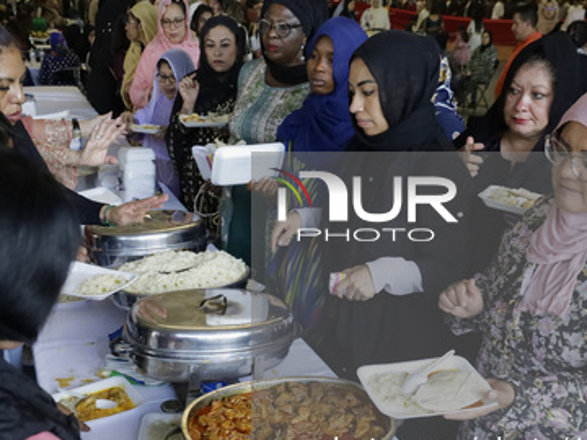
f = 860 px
<question>Distance between the white plate with food at pixel x=429, y=393 and the white paper plate at pixel x=400, y=378 please
Answer in feet.</question>
<answer>0.3 feet.</answer>
<question>What would a ruler say the metal lid at pixel x=209, y=321 is, lengthwise in feet?</question>
<answer>1.1 feet.</answer>
<question>how long is the white plate with food at pixel x=429, y=393 actually, not in the image
Answer in feet.</question>
<answer>0.8 feet.</answer>
<question>How long is the white paper plate at pixel x=400, y=378 in reality in feet?</question>
<answer>0.8 feet.</answer>
<question>distance from camera to the white paper plate at pixel x=400, y=378 in feet?</question>
<answer>5.5 feet.</answer>
